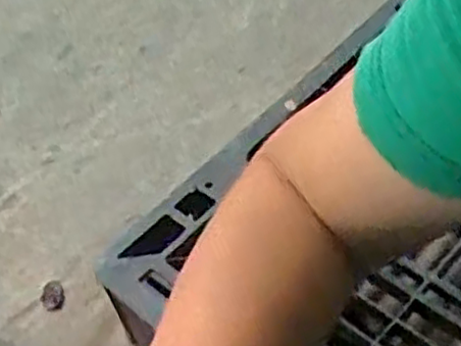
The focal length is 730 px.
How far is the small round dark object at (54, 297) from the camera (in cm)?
83.5
